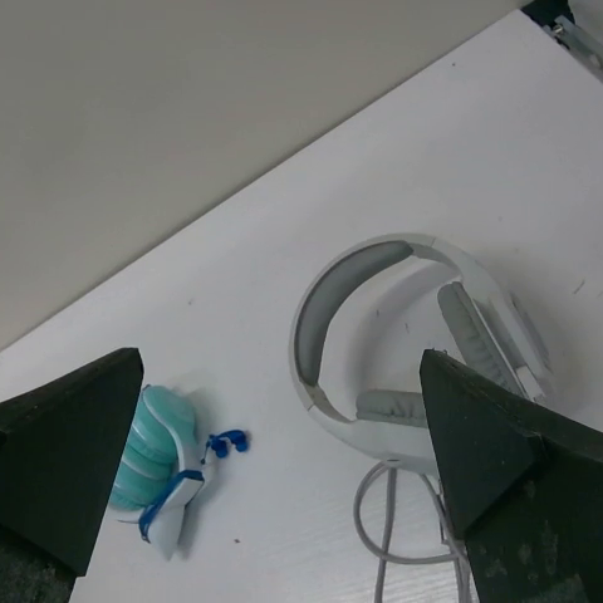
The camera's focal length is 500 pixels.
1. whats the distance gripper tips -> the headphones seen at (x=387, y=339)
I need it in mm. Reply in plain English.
That's about 340 mm.
